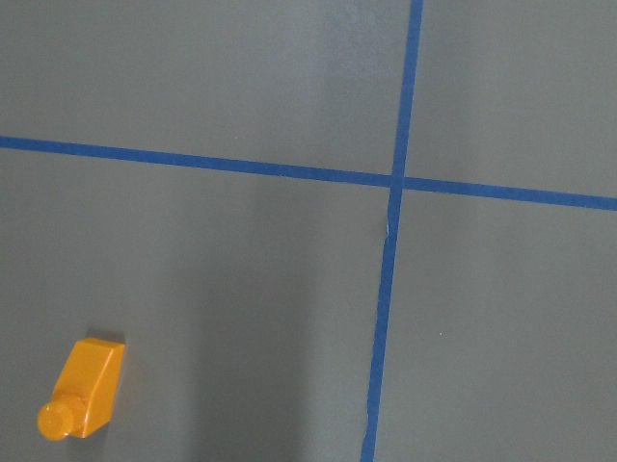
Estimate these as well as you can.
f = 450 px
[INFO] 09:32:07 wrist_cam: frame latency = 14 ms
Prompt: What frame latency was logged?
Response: 14 ms

Prompt: Guess how far the orange block at [83, 388] is from the lens. Round it.
Response: 33 centimeters.

Prompt: how far away is pixel [95, 374] from the camera in this shot
Round it.
Response: 34 centimeters.

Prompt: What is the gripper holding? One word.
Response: Nothing

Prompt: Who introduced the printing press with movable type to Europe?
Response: Johannes Gutenberg introduced it in the 15th century.

Prompt: Has pixel [367, 78] got more than 17 centimeters of space between it and the camera? Yes or no?
Response: Yes.

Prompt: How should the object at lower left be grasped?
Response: Across its narrow sides, gently

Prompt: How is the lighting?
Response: Rather dim, with soft shadows

Prompt: Not the pixel distance, the real one: how far is pixel [424, 271] from the orange block at [83, 388]? Round it.
Response: 28 centimeters.

